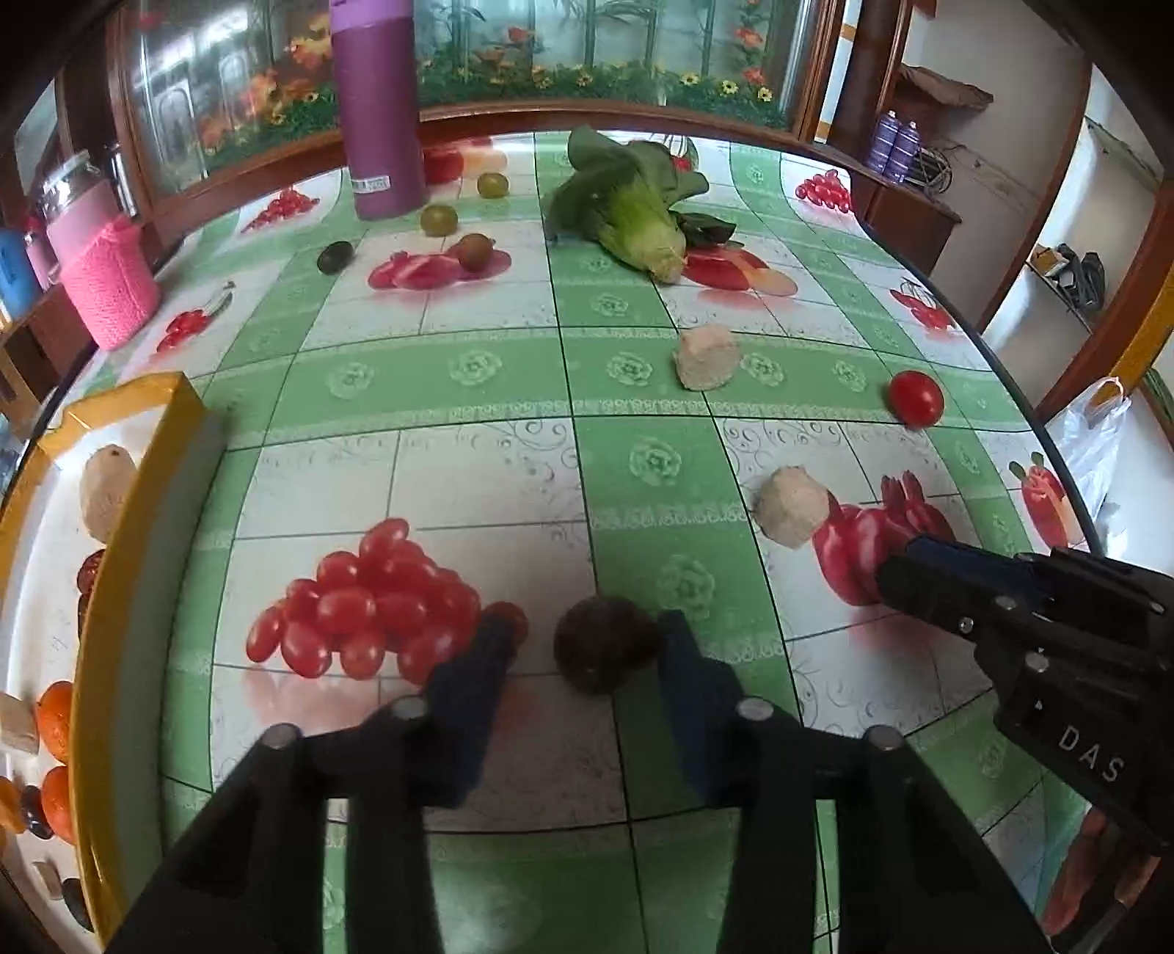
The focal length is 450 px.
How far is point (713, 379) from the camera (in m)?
0.180
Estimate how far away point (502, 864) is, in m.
0.092
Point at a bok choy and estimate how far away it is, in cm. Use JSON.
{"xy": [632, 199], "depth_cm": 21.3}
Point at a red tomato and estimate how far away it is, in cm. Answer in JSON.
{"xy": [916, 397], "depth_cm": 17.6}
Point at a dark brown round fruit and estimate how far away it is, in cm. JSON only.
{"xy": [602, 643], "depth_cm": 11.0}
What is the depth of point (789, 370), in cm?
20.2
